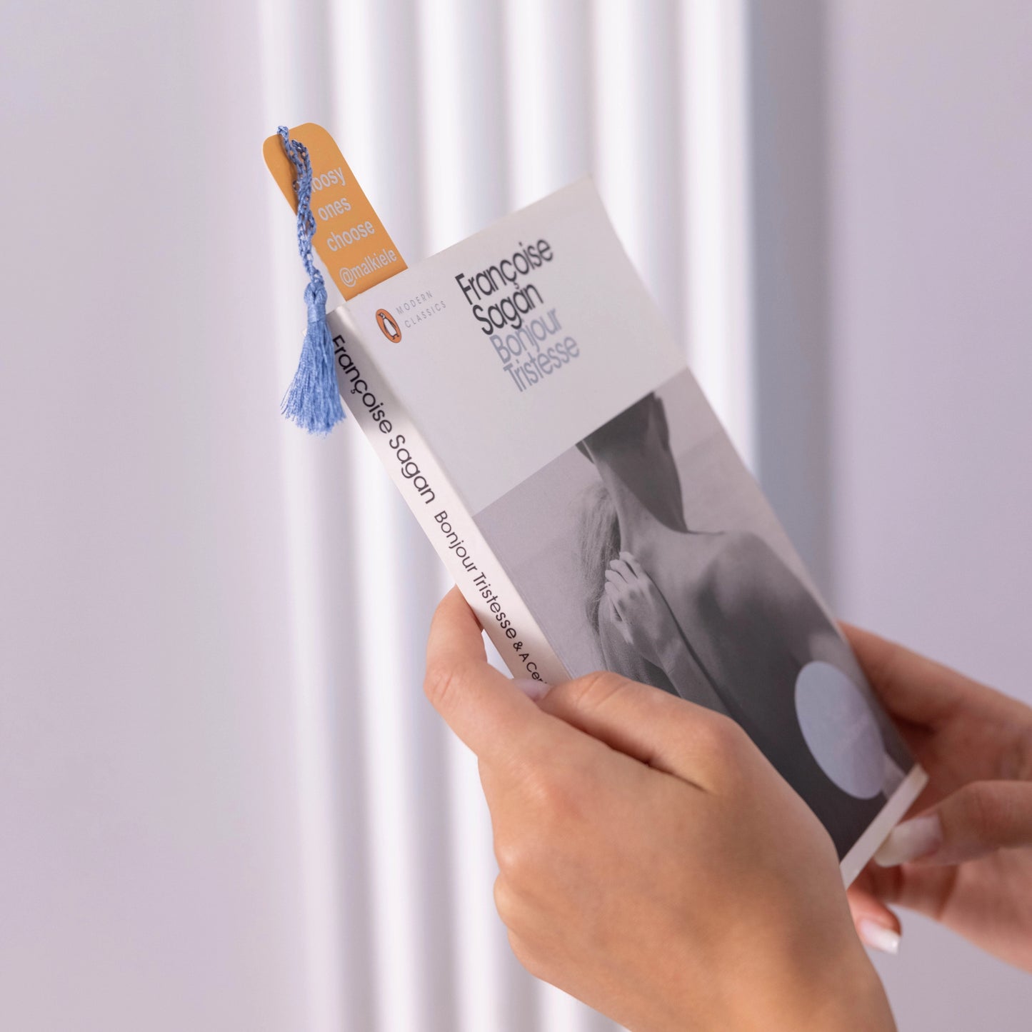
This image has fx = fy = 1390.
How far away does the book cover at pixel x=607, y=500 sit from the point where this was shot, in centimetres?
41.4 cm, roughly.
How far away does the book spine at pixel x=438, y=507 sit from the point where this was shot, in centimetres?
37.4 cm, roughly.
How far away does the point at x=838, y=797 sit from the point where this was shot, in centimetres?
43.9 cm, roughly.
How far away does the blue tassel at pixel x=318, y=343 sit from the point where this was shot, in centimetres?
35.9 cm, roughly.
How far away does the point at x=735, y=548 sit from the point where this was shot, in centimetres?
45.6 cm, roughly.
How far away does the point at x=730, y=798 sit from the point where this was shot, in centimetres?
35.5 cm, roughly.
